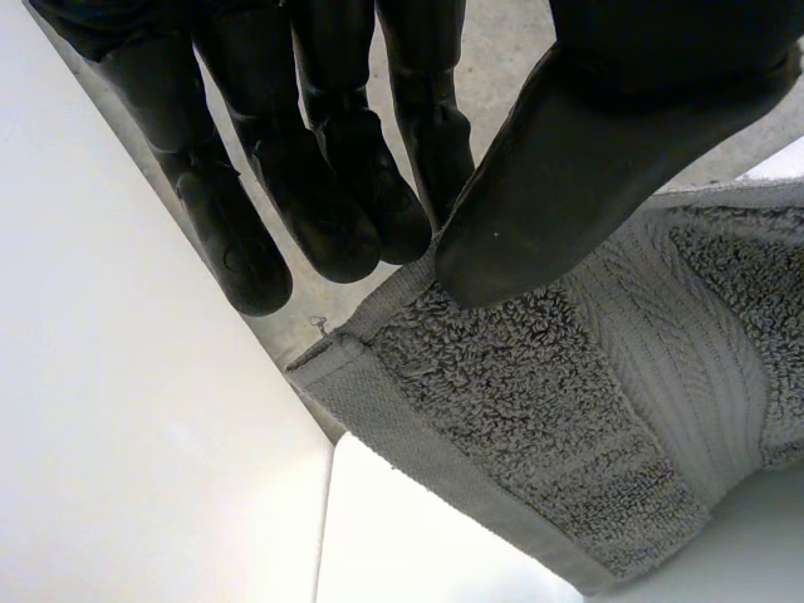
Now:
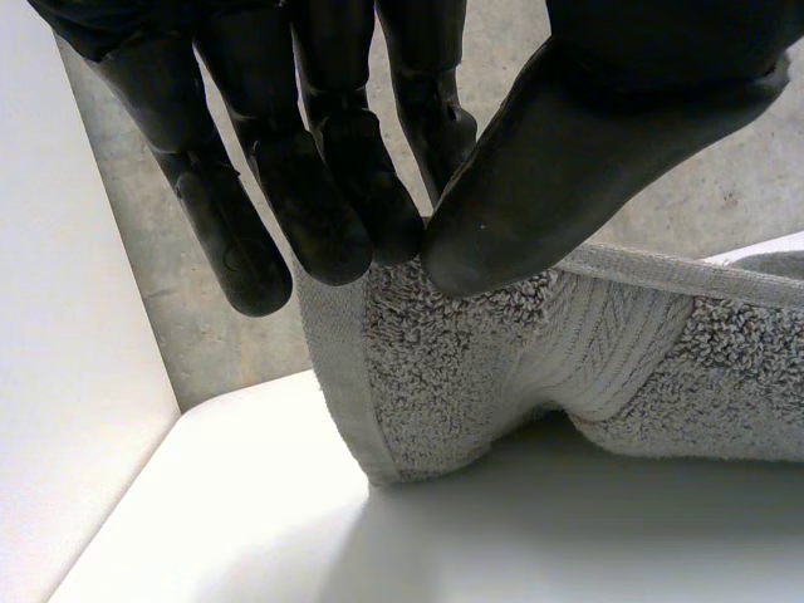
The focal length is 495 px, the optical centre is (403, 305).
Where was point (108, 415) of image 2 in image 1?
[291, 464]
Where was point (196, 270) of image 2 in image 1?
[307, 325]
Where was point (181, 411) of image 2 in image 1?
[332, 442]
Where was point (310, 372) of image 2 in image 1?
hidden
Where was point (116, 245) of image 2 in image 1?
[242, 327]
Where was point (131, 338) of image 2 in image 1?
[280, 398]
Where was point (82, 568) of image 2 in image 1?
[326, 580]
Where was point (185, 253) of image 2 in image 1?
[294, 314]
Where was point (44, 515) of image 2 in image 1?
[288, 550]
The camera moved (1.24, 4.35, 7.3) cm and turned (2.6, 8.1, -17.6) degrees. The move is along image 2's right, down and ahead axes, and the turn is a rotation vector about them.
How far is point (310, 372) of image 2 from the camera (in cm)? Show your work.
Same point in image 1: hidden, so can't triangulate
Depth ~ 59.5 cm
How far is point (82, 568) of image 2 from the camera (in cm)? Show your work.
Same point in image 1: (326, 580)
Lens distortion: small
Corrected for the turn = (326, 580) rotated by (-2.6, -8.1, 17.6) degrees = (160, 573)
Shift in x = 160 - 82 = 78 px
Pixels from centre = 160 - 403 = -243 px
Depth = (focal length * move right - pixels from centre * move ahead) / shift = (495 * 1.24 - (-243) * 7.3) / 78 = (613.8 - (-1773.9)) / 78 = 2387.7 / 78 = 30.6 cm
